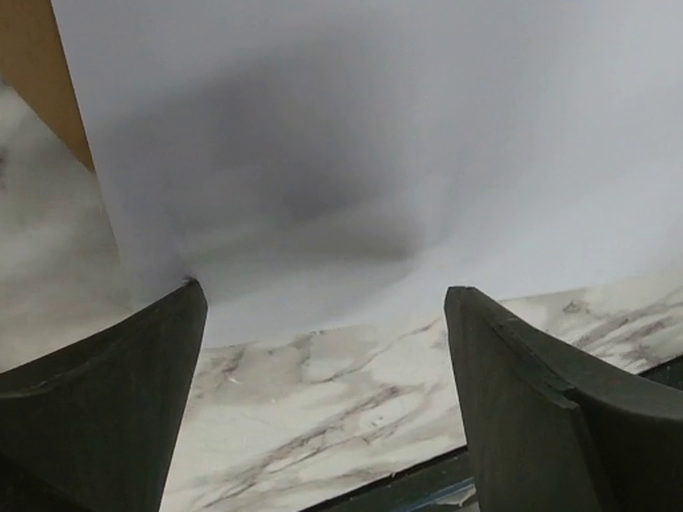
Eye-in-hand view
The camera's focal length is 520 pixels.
sideways offset of the sheet at (354, 110) from fingertips (cm) = right: 0.7
the sheet at (354, 110) along-axis offset from the jaw tips (cm) = 1.7
